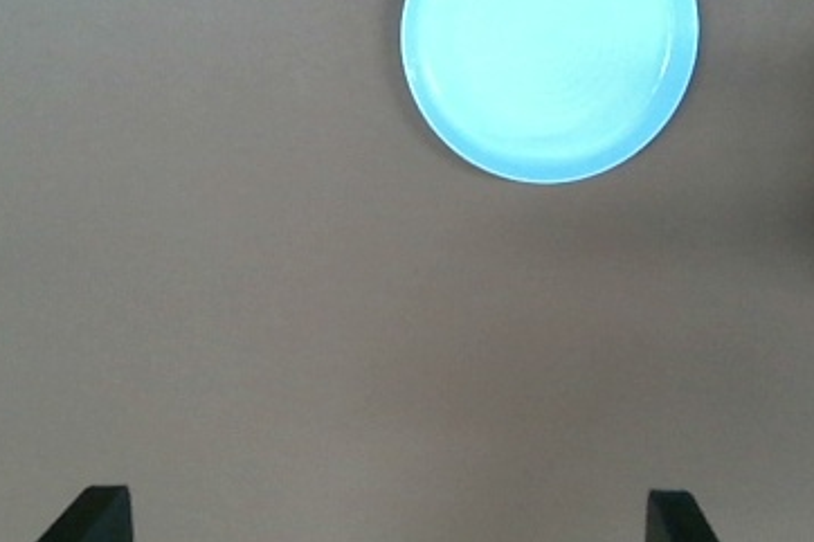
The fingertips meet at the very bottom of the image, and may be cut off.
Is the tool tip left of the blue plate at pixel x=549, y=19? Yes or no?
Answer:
yes
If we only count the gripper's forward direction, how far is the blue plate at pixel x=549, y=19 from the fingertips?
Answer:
about 16.1 in
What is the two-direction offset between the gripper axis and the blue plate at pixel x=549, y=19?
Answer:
right: 3.1 in, up: 5.9 in
